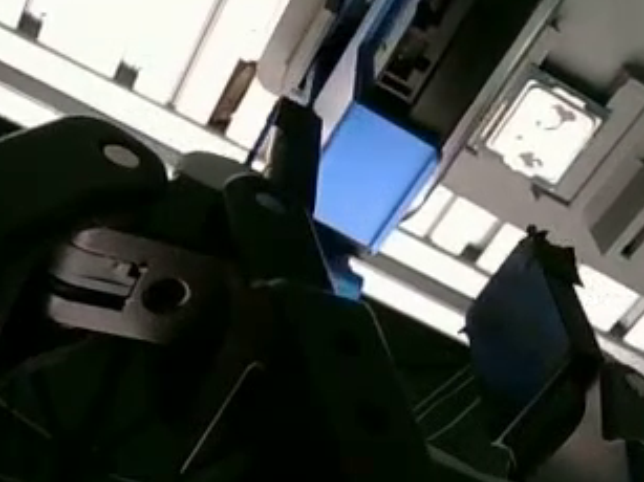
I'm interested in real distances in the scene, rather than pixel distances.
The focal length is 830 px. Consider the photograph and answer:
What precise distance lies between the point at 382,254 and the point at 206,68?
0.108 metres

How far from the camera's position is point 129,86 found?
32.9cm

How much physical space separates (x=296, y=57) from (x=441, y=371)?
1171 mm

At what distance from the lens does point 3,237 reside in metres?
0.085

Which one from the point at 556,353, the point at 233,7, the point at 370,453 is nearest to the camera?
the point at 370,453

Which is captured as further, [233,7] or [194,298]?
[233,7]

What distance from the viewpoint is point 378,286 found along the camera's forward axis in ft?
1.199

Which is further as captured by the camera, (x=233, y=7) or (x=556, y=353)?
(x=233, y=7)

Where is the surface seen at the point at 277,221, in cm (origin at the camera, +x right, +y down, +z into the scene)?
(-0.6, -0.3, 11.4)

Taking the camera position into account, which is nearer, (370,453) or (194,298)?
(370,453)

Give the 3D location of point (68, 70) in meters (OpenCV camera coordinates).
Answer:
(-0.098, -0.066, 0.326)

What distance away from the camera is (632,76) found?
12.06 inches

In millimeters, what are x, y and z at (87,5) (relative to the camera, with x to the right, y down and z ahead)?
(-88, -88, 314)

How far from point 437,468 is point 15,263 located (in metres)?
0.049

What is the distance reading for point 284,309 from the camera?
9.0cm

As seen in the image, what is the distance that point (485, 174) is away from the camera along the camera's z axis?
32.7 centimetres

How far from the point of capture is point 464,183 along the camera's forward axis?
13.07 inches

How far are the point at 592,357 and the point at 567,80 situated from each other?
0.209m

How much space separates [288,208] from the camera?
118mm

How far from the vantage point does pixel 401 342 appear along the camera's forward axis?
1.382 m

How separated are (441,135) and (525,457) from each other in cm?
7.4

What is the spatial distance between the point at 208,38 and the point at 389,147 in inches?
6.82

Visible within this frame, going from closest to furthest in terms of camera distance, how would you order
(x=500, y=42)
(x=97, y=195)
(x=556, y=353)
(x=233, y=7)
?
(x=97, y=195), (x=556, y=353), (x=500, y=42), (x=233, y=7)
